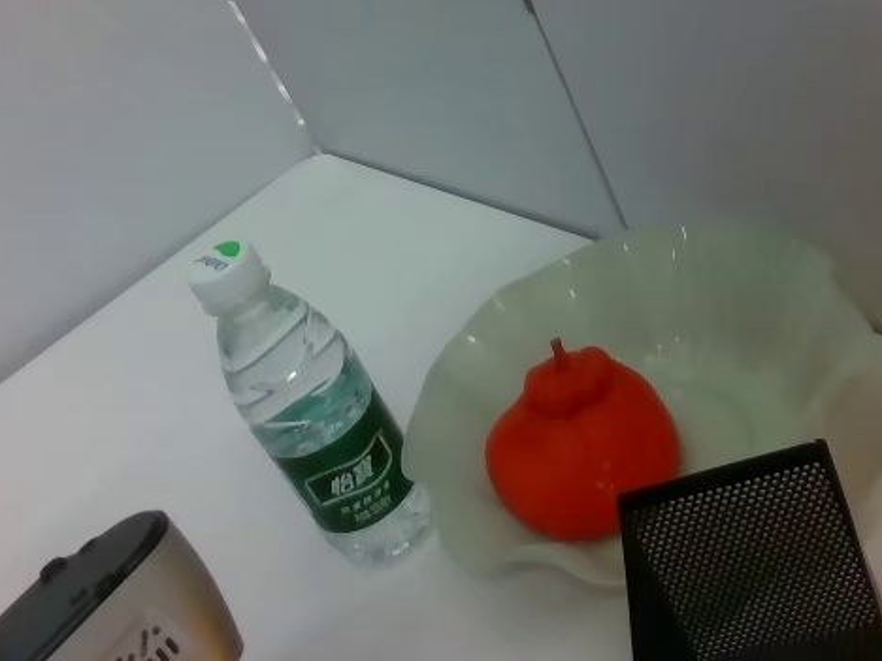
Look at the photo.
The bottle measures 2.3 in across.
Seen from the camera, the orange lies at a depth of 19.5 in.
The distance between the lens and the pale fruit plate is 21.0 in.
